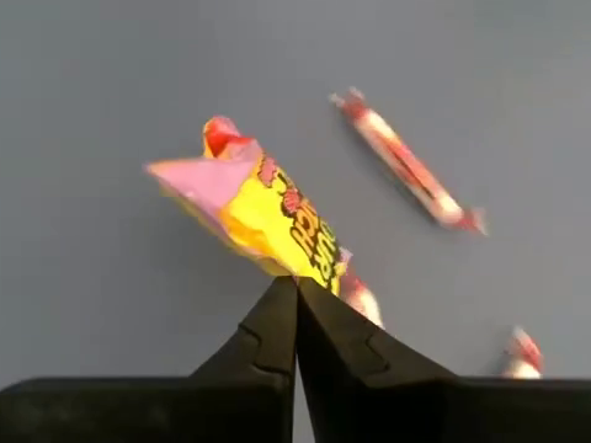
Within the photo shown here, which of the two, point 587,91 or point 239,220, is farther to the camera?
point 587,91

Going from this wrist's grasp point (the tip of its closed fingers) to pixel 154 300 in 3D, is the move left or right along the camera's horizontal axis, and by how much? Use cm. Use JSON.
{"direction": "left", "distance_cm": 5.5}

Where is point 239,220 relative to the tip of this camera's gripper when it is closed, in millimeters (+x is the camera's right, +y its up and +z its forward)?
(-15, 19, -6)

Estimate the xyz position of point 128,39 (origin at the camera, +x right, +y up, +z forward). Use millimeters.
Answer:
(-74, 81, 170)

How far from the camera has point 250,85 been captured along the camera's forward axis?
0.184 meters

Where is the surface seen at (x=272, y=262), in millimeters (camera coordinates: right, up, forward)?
(-6, -11, 109)

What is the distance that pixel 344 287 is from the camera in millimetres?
170

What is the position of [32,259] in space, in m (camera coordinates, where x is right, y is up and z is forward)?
(-0.096, -0.014, 0.137)

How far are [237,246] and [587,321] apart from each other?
0.661ft

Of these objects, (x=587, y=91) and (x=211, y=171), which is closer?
(x=211, y=171)

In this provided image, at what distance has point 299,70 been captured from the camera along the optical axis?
0.195m

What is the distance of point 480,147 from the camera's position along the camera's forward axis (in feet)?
0.723

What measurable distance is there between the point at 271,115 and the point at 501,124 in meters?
0.132

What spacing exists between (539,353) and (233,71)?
196 mm

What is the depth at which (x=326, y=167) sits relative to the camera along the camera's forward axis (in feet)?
0.613

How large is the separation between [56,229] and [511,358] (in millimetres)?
207

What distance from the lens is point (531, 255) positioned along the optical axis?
0.700 feet

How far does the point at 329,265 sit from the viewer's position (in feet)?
0.414

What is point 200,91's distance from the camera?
0.175 meters

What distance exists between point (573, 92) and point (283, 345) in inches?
10.67

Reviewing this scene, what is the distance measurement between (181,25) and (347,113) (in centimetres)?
8.9

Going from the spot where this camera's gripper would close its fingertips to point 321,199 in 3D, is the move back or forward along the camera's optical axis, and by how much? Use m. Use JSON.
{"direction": "forward", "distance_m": 0.072}

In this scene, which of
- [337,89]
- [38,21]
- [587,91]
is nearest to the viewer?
[38,21]

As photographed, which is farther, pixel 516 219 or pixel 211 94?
pixel 516 219

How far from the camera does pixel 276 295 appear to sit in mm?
91

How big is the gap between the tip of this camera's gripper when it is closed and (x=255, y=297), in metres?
0.056

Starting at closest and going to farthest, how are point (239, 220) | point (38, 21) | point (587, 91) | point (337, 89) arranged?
point (239, 220), point (38, 21), point (337, 89), point (587, 91)
